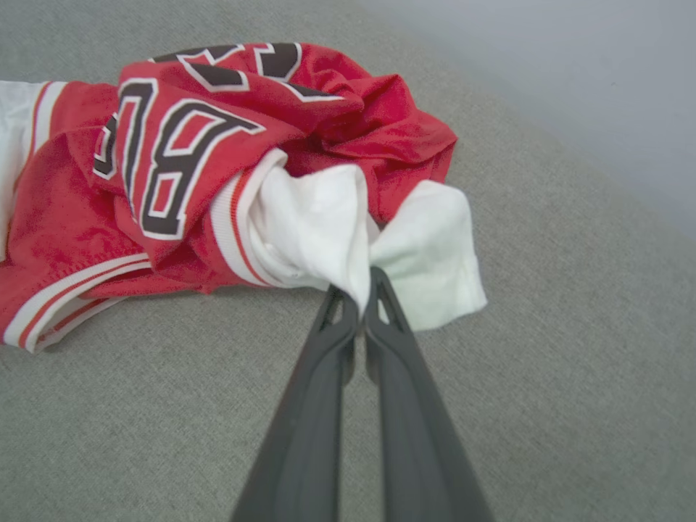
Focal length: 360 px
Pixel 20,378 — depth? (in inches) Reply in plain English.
Pixel 20,378 sits 7.8 inches from the camera.
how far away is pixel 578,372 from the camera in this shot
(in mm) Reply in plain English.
The camera is separated from pixel 578,372 by 217 millimetres.
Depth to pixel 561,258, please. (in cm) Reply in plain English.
From the viewpoint of this photo, pixel 561,258 is 24.5 centimetres away.
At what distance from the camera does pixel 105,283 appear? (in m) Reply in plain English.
Looking through the camera, pixel 105,283 is about 0.195 metres away.
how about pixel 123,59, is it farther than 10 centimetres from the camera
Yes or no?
Yes.
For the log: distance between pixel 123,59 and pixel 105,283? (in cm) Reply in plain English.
Straight-line distance, pixel 123,59 to pixel 105,283: 19.3 centimetres.
